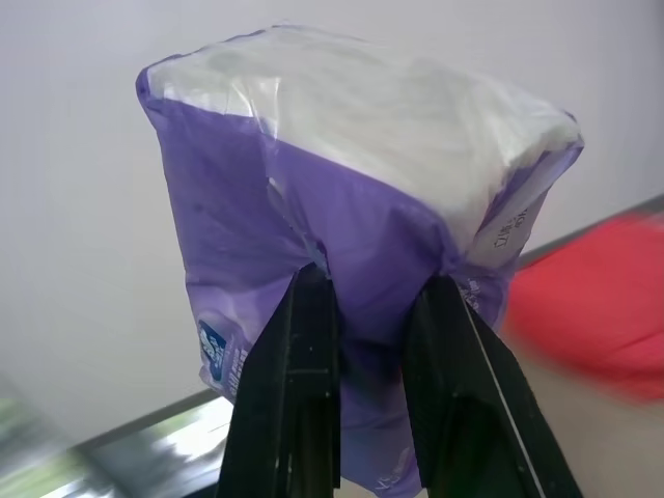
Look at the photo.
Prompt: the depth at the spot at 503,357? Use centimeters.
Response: Approximately 6.5 cm

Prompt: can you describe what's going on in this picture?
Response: two black gripper fingers are in front of a crumpled purple and white plastic packet, which fills the middle of the view. behind it is a plain pale surface, with a blurry red object off to the right. the lower left corner is out of focus, with some bright and greenish patches.

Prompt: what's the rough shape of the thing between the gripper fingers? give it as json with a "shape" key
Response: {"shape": "roughly rectangular, with soft crumpled edges"}

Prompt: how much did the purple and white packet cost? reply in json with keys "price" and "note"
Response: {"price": null, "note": "can't tell the price from the photo"}

